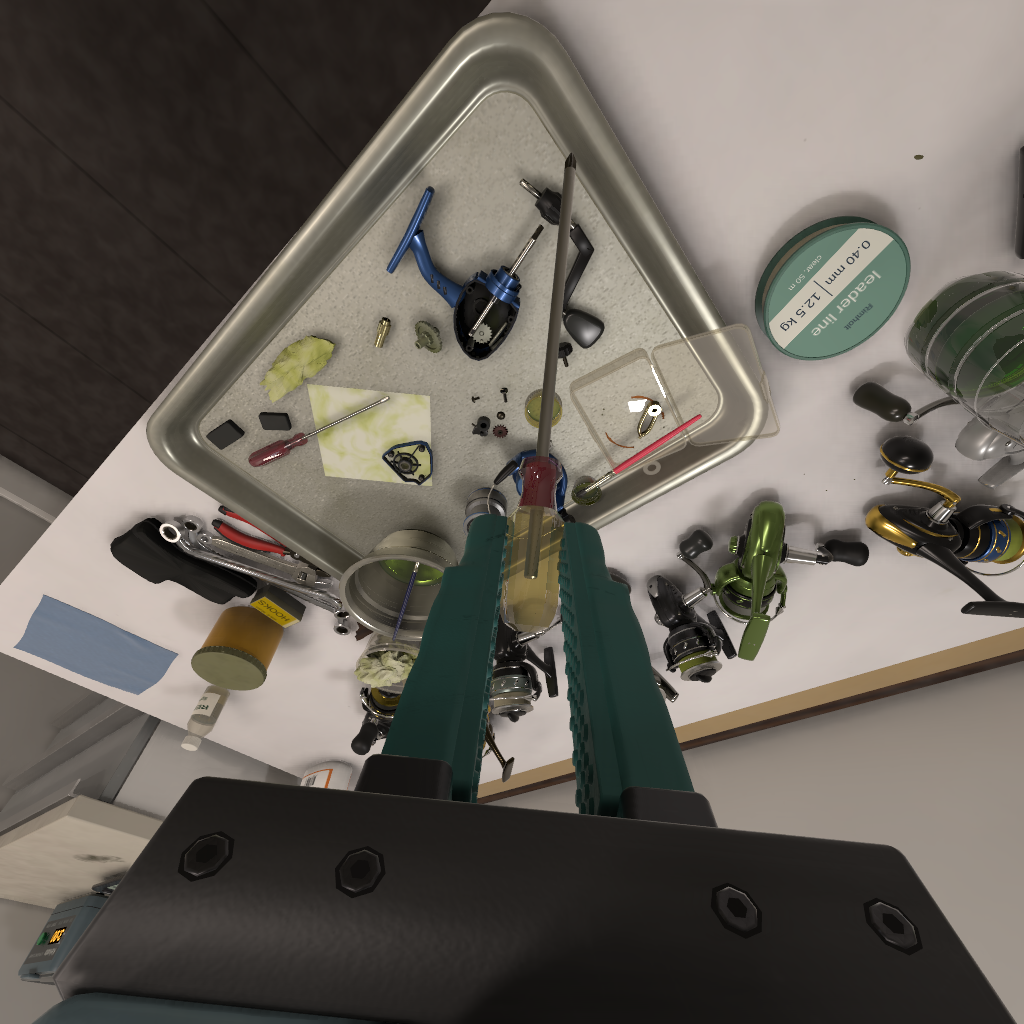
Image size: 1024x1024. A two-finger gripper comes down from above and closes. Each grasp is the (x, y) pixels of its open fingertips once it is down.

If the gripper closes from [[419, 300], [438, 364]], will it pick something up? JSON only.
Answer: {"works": true}

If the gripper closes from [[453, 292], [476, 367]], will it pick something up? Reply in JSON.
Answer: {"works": false, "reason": "misses"}

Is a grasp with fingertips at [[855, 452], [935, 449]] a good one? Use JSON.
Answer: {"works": true}

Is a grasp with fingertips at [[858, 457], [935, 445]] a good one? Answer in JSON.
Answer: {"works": true}

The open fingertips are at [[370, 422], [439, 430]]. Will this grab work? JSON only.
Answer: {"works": false, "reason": "misses"}

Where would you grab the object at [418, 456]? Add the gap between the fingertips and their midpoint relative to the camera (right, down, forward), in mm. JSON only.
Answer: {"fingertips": [[370, 448], [446, 474]], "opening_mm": 70, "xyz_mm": [-92, -46, 459]}

